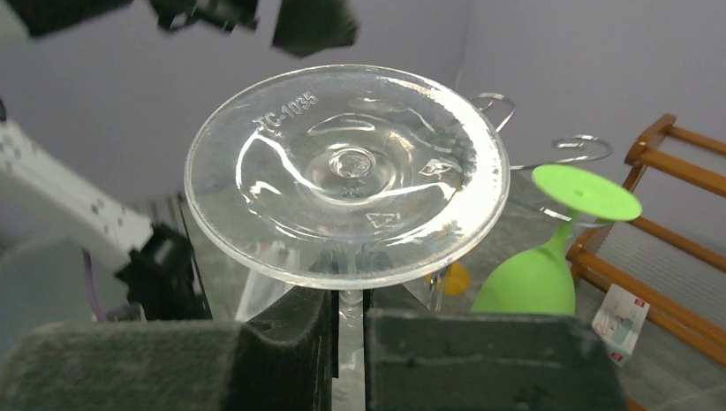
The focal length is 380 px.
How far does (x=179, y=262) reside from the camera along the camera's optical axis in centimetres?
50.8

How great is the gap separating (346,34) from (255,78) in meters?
0.594

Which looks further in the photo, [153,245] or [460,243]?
[153,245]

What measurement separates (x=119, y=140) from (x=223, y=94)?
19.9 centimetres

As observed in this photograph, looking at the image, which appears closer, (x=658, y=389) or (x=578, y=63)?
(x=658, y=389)

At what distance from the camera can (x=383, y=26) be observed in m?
0.803

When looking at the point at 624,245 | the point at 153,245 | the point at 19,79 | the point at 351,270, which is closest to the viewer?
the point at 351,270

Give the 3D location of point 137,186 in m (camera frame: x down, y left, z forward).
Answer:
(-0.038, 0.438, 0.753)

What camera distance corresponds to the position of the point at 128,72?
0.634 m

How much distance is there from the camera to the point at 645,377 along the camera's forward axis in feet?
1.673

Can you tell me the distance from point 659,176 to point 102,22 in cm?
91.4

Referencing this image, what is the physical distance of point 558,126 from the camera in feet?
2.509

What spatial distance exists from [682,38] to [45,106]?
969 mm

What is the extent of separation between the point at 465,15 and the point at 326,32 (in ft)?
2.661

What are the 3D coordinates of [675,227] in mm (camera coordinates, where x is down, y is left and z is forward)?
(37, -520, 616)

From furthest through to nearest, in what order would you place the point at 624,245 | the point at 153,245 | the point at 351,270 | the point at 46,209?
1. the point at 624,245
2. the point at 153,245
3. the point at 46,209
4. the point at 351,270

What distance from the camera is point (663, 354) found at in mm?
536

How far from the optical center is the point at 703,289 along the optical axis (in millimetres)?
454

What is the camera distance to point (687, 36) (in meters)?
0.535

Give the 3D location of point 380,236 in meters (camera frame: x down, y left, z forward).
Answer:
(0.007, -0.004, 0.087)

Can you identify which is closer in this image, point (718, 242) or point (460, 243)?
point (460, 243)

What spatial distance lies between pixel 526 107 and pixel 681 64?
11.61 inches

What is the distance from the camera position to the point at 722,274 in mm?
456
